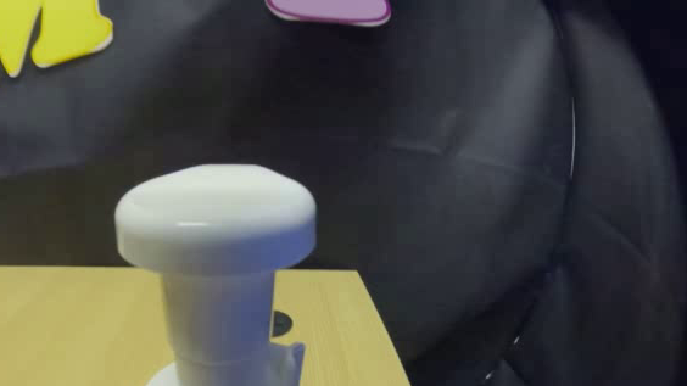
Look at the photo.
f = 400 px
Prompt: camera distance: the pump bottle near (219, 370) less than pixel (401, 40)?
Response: yes

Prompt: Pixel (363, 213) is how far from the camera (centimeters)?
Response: around 63.4 centimeters

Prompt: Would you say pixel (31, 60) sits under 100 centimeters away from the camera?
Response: yes

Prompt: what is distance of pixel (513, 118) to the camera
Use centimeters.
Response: around 65.2 centimeters

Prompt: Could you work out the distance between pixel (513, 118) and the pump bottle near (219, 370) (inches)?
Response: around 27.5 inches

